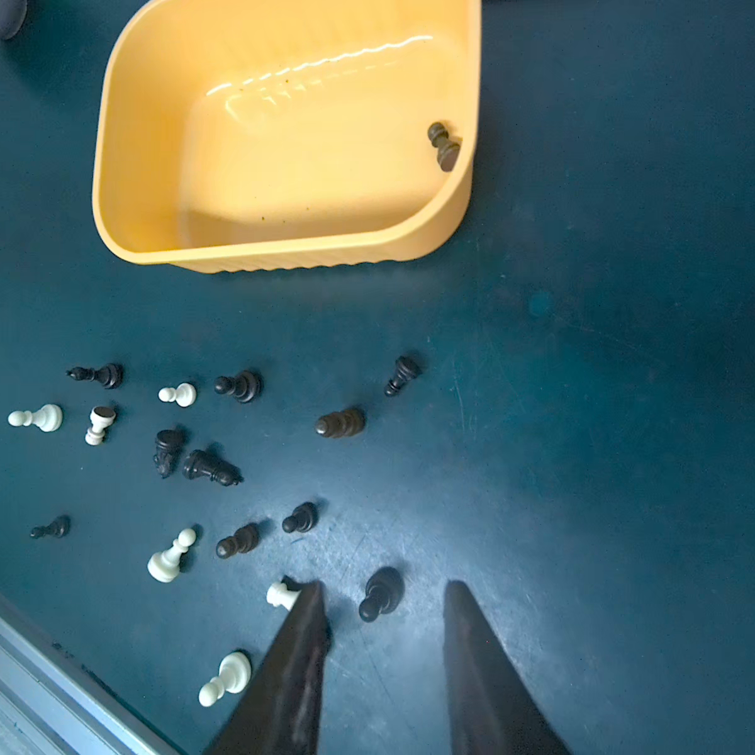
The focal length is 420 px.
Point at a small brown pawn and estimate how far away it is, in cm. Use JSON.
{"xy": [343, 423], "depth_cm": 25.0}
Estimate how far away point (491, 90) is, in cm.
26.6
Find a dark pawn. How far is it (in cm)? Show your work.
Pixel: (385, 586)
Opposite edges: (374, 620), (392, 567)
Apparent size = sqrt((392 - 374)**2 + (620 - 567)**2) = 56 px
Real size ~ 3.3 cm
Distance = focal length * real size / apparent size = 420 * 3.3 / 56 = 24.8 cm
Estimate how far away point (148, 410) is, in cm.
33.3
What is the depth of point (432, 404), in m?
0.259
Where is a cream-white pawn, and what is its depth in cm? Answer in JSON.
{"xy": [234, 667], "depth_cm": 27.7}
